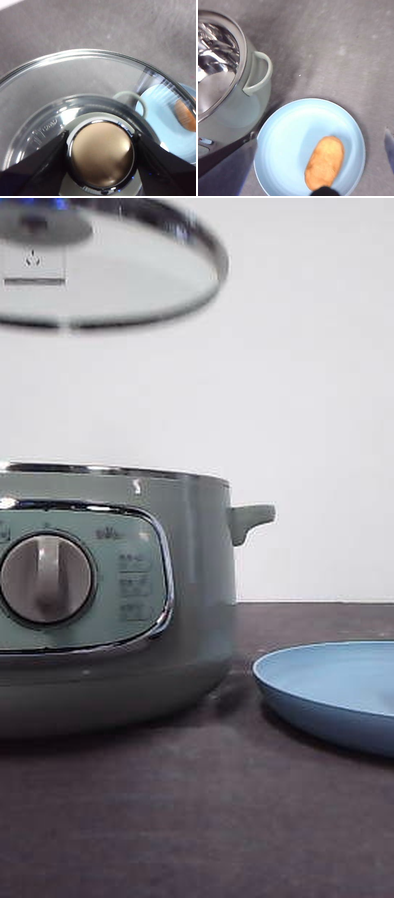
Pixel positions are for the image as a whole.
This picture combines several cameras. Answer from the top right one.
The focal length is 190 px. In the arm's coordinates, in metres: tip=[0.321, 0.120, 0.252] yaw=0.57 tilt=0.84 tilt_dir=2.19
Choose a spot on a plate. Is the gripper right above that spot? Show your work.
Plate: pixel (289, 126)
Going straight down, the gripper lands at: (327, 170)
Gap right in the picture ≈ -0.076 m
Gap up in the picture ≈ 0.088 m
Picture right, in the arm's axes = (cos(yaw), sin(yaw)) = (cos(0.57), sin(0.57)) = (0.842, 0.540)
Picture up, in the arm's axes = (-sin(yaw), cos(yaw)) = (-0.540, 0.842)
Move = gap right × picture right + gap up × picture up = -0.076 × (0.842, 0.540) + 0.088 × (-0.540, 0.842) = (-0.112, 0.033) m
Goal = tip + move = (0.321, 0.120) + (-0.112, 0.033) = (0.209, 0.153) m
Length of the move = √((-0.112)² + 0.033²) = 0.117 m
Lined up (within 0.02 m)? 0.117 ≥ 0.02, so no
